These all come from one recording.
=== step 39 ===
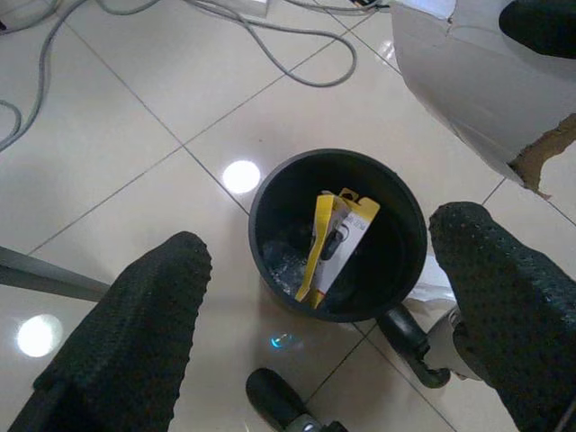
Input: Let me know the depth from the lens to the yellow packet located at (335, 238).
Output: roughly 599 mm
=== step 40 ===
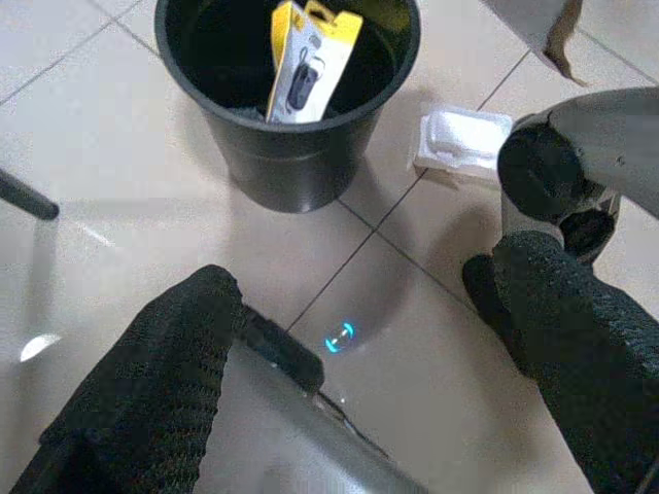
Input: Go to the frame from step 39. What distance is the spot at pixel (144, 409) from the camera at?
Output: roughly 64 mm
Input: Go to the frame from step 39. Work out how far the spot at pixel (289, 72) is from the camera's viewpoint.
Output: roughly 885 mm
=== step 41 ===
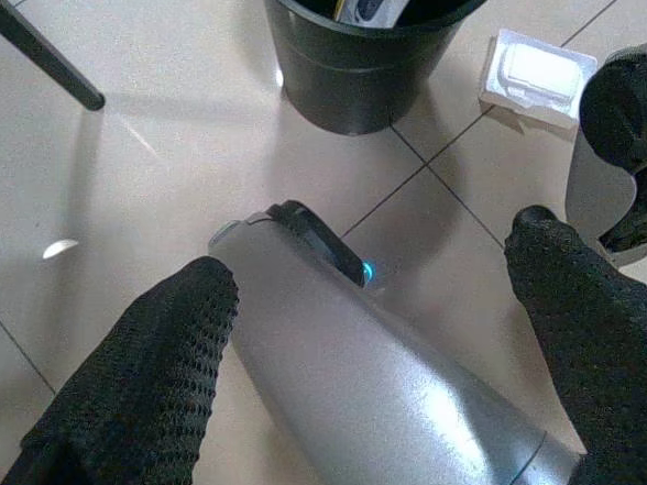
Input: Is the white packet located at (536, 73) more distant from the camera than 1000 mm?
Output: no
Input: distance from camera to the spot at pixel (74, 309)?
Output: roughly 581 mm
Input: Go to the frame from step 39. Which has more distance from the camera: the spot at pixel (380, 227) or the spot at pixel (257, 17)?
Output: the spot at pixel (257, 17)
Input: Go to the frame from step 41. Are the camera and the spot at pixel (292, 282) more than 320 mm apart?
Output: no
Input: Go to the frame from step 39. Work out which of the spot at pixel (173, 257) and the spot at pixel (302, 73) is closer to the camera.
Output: the spot at pixel (173, 257)
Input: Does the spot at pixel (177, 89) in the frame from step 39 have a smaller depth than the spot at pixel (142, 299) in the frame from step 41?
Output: no
